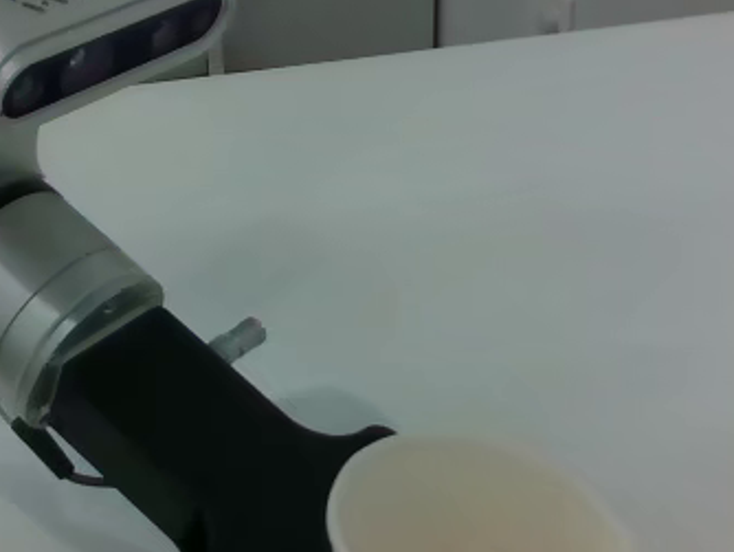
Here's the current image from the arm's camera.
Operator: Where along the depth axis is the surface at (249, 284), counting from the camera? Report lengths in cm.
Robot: 57.8 centimetres
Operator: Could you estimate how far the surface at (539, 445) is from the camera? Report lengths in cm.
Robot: 49.4 centimetres
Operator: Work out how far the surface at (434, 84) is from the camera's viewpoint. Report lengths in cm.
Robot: 73.7 centimetres
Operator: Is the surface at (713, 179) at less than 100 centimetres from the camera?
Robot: yes
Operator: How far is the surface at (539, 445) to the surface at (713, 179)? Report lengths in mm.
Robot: 219 millimetres
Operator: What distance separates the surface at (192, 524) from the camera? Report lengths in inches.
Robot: 13.3 inches
